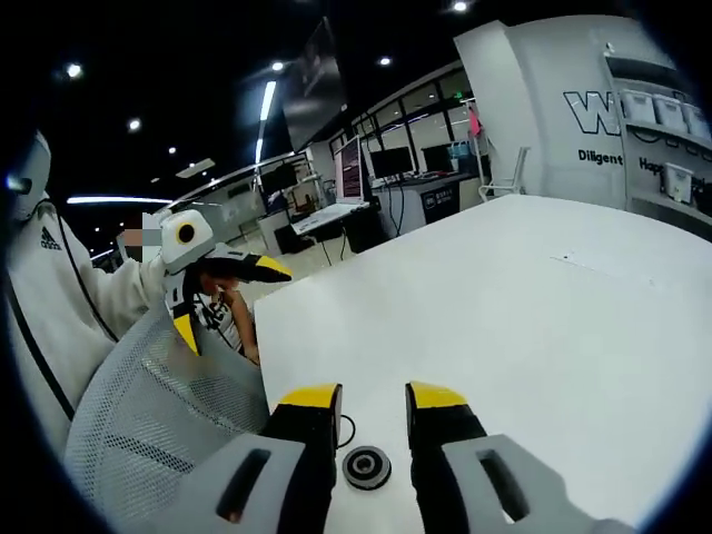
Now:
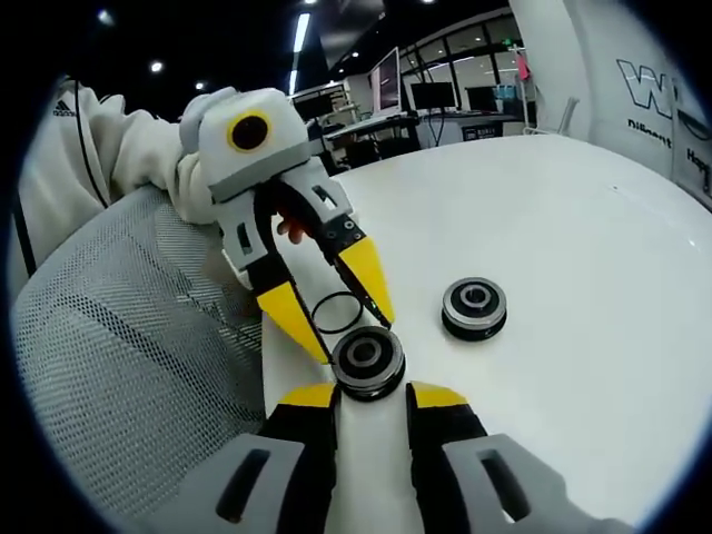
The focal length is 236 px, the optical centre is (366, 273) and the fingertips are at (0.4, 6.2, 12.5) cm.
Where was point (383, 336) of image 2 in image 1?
[375, 453]
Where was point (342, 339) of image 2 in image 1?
[347, 455]
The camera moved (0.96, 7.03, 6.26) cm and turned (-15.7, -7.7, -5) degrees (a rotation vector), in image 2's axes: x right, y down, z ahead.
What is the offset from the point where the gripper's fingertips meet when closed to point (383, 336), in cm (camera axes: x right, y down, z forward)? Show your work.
In image 1: (375, 453)
Lens distortion: too large to triangulate
Estimated depth ≈ 13.1 cm
Right of the camera = (x - centre x) * depth / focal length = (383 - 366) * 13.1 / 236 = 0.9 cm
Down from the camera = (y - centre y) * depth / focal length = (336 - 273) * 13.1 / 236 = 3.5 cm
From the fingertips = (right, down, depth) - fingertips = (0.9, 3.5, 13.1) - (0.4, 6.2, 12.5) = (0.5, -2.7, 0.6) cm
Between the fingers? no
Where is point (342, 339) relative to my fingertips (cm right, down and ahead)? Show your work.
In image 1: (347, 455)
Lens distortion: too large to triangulate
Estimated depth ≈ 13.7 cm
Right of the camera ≈ -1.5 cm
Down from the camera ≈ 4.0 cm
From the fingertips = (right, down, depth) - fingertips = (-1.5, 4.0, 13.7) - (0.4, 6.2, 12.5) = (-1.9, -2.2, 1.2) cm
Between the fingers? no
